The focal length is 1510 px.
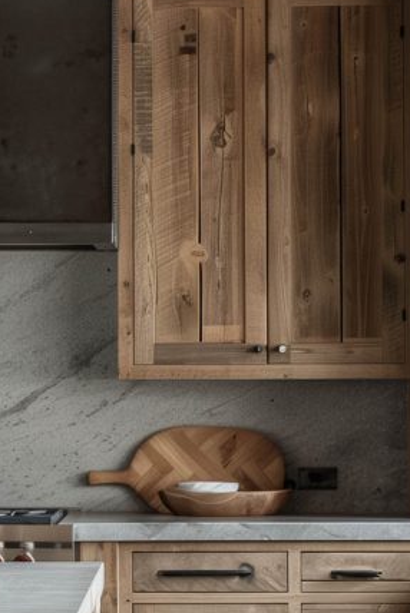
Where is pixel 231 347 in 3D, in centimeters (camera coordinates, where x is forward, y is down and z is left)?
(481, 13, -8)

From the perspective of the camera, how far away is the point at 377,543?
14.9ft

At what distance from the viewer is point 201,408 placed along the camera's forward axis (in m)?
5.16

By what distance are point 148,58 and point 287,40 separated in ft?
1.48

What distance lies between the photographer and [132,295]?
190 inches

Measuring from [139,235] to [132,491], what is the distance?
904 millimetres

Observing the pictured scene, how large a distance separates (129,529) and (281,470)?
0.77 m

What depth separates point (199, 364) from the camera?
4809 mm

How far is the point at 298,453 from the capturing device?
5148 mm

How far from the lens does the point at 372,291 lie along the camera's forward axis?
4.86m

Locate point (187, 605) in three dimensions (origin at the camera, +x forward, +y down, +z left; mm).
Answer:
(4534, 902, 54)

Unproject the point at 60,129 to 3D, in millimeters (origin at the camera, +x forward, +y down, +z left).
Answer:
(4748, -554, 451)

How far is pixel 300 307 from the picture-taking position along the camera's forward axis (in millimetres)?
4847

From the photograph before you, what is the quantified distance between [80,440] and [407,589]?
127cm

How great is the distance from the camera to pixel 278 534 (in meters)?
4.51

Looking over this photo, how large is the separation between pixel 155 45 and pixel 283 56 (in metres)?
0.41

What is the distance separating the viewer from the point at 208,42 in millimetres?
4891

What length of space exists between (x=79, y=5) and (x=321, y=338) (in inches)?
51.4
